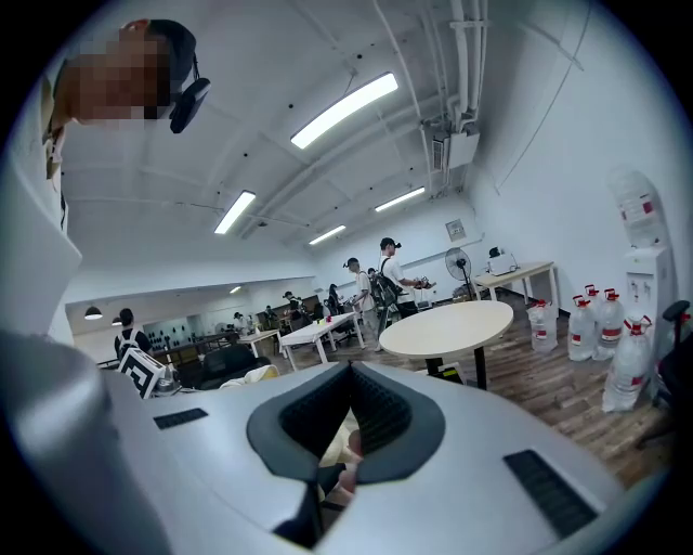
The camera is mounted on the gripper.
Range to point [258, 143] in cm? -> about 228 centimetres
Out of point [470, 370] and point [274, 224], which is closer in? -> point [470, 370]
Of point [432, 186] and point [409, 322], which one is farther from the camera? -> point [432, 186]
please estimate depth for point [264, 236]
I need it in cm. -> about 553 centimetres
how far point [353, 339] from point [432, 186]
I need it in cm. -> about 563 centimetres
What distance separates point [353, 339] from the camera in cm? -> about 461 centimetres
Taking depth into account, what's the distance between point [409, 322] and point [264, 236] in cm? -> about 575 centimetres
For the log: distance between point [470, 370] and point [258, 143] in cm? -> about 496 centimetres
